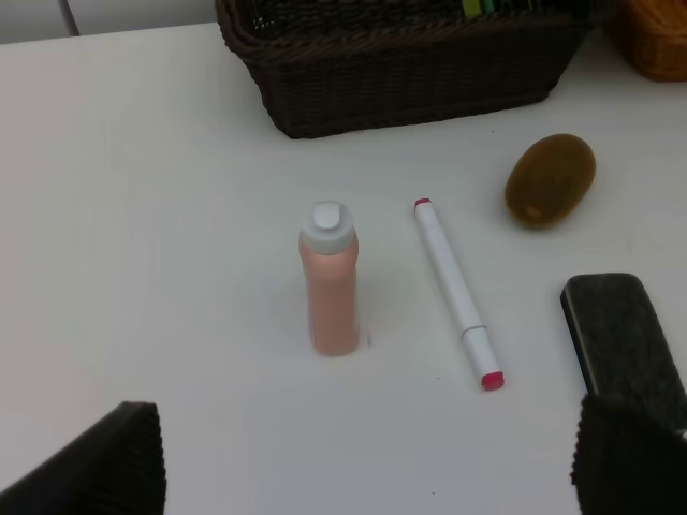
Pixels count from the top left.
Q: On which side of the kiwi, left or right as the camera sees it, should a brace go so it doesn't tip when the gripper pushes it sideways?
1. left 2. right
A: 2.
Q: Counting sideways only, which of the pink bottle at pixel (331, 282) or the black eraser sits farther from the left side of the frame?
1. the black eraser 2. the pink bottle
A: 1.
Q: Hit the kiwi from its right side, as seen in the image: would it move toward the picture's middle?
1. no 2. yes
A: 2.
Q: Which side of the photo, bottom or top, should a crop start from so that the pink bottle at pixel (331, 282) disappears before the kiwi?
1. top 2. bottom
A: 2.
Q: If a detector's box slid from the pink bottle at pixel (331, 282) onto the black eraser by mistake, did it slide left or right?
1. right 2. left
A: 1.
